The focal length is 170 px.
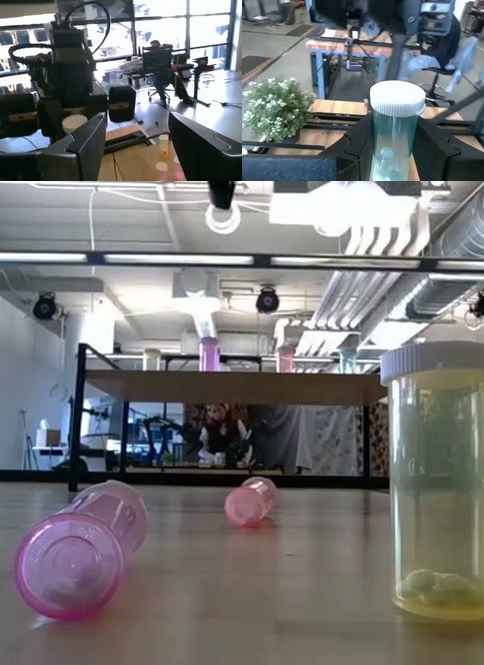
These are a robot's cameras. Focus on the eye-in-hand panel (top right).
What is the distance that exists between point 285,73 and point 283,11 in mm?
3207

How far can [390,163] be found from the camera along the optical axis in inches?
3.88

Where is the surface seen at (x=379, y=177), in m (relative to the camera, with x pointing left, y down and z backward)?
(-0.011, 0.055, -0.106)

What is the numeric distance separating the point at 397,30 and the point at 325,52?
138.8cm

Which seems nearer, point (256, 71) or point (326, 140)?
point (326, 140)

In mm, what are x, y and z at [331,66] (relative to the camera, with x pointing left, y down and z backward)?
(426, -329, -2430)

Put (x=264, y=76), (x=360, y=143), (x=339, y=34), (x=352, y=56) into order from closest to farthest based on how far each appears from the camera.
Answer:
(x=360, y=143) → (x=352, y=56) → (x=339, y=34) → (x=264, y=76)

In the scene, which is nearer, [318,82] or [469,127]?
[469,127]

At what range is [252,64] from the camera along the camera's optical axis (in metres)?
3.03

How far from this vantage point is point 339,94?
2.15 metres

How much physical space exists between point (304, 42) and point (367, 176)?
4536 millimetres

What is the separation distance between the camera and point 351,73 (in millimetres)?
2697

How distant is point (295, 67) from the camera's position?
300.5cm

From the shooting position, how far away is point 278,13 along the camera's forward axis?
5.16 meters

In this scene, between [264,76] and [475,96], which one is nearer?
[475,96]

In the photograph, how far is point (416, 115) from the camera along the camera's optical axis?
87mm

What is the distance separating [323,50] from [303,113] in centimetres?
113.3

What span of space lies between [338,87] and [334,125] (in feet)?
5.54

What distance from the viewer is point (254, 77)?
2656 mm

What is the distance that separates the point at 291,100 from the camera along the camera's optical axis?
46.4 cm

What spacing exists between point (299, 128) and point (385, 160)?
43.0 cm

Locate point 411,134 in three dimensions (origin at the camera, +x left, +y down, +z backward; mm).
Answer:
(-26, 24, -91)

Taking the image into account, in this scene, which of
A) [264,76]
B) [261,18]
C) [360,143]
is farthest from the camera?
[261,18]
